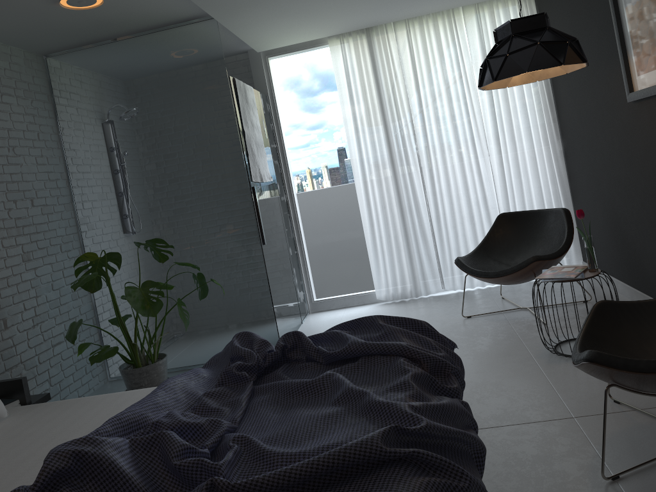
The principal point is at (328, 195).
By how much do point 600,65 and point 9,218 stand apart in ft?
13.0

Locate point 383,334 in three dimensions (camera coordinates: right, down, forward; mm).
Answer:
(207, 519, 2111)

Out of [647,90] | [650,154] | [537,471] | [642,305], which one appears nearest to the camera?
[537,471]

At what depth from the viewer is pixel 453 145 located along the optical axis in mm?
5103

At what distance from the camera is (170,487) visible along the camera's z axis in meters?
1.48

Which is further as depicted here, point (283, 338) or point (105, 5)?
point (105, 5)

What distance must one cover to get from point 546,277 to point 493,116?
7.01 ft

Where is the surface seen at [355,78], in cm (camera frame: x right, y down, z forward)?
(25, -106, 515)

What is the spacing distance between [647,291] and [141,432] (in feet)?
10.7

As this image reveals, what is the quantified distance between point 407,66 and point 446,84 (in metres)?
0.39

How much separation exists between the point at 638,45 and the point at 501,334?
6.34 ft

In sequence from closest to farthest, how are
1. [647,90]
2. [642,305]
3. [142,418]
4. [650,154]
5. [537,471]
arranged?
[142,418], [537,471], [642,305], [647,90], [650,154]

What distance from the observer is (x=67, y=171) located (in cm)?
435

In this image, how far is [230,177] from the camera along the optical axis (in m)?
4.18

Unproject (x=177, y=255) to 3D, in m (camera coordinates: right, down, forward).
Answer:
(-1.13, 0.46, 4.27)

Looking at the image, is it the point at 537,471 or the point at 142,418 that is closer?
the point at 142,418

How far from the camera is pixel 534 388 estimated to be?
2.83 meters

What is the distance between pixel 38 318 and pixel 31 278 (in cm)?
27

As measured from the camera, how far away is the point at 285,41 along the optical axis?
4.98 meters

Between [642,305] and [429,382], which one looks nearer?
[429,382]

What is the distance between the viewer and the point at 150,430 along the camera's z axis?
5.49 ft

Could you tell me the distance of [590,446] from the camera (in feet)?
7.27

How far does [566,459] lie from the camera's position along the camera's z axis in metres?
2.16
